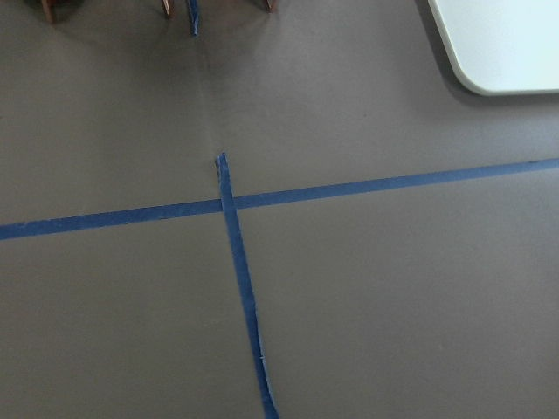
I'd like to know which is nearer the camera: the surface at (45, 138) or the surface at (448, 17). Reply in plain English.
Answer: The surface at (45, 138) is nearer.
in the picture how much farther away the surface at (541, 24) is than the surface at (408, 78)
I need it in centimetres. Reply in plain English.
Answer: Roughly 6.6 cm.
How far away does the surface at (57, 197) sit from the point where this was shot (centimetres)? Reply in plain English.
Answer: The surface at (57, 197) sits about 27.1 cm away.
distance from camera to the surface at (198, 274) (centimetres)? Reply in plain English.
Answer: Its depth is about 27.9 cm.
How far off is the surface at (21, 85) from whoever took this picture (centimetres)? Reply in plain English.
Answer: Depth: 28.5 cm.
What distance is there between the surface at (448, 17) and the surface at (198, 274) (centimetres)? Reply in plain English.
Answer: It comes to 35.2 cm.
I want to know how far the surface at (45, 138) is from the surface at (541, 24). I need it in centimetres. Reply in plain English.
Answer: Approximately 50.3 cm.
